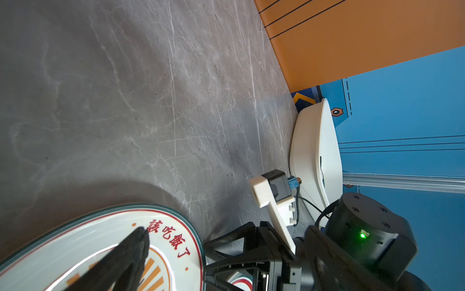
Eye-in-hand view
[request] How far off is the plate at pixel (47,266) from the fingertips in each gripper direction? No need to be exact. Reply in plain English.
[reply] The plate at pixel (47,266) is 12 cm left, 3 cm down and 0 cm forward.
